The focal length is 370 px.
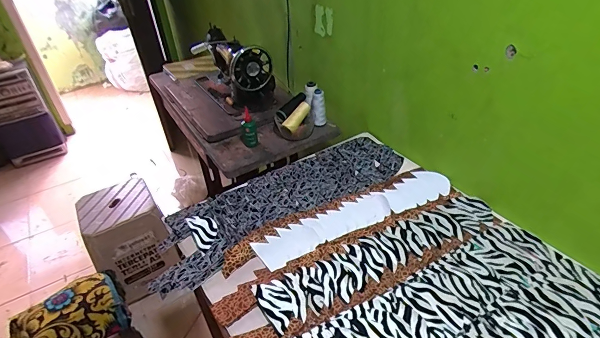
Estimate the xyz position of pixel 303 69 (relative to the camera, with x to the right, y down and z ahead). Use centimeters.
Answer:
(1.5, -36.8, 136.1)

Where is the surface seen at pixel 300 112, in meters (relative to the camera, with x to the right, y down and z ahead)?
(0.002, -0.174, 1.136)

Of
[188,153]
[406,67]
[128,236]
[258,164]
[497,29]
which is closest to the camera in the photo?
[497,29]

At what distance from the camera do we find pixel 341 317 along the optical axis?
2.050 ft

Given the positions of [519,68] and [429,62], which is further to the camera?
[429,62]

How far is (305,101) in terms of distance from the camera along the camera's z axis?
1156mm

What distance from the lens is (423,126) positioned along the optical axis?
93.3 centimetres

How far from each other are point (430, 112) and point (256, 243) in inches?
20.29

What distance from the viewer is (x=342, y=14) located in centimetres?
105.9

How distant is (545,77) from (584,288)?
37.1cm

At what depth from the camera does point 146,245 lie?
147.5 cm

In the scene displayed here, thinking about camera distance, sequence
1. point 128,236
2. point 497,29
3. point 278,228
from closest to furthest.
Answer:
point 497,29 < point 278,228 < point 128,236

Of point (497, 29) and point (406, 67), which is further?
point (406, 67)

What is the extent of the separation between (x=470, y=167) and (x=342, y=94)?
524mm

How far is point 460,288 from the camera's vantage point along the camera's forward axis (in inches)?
25.68

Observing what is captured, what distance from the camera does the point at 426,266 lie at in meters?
0.696

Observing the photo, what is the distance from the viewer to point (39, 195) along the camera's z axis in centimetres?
227.3

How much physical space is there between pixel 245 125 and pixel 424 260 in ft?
2.058

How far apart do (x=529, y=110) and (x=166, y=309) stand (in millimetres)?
1529

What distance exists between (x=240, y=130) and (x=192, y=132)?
0.221 metres

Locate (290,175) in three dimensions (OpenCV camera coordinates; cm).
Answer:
(-2.4, 1.7, 94.6)

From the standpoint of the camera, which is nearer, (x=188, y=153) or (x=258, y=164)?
(x=258, y=164)

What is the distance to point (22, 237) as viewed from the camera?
2.094 metres
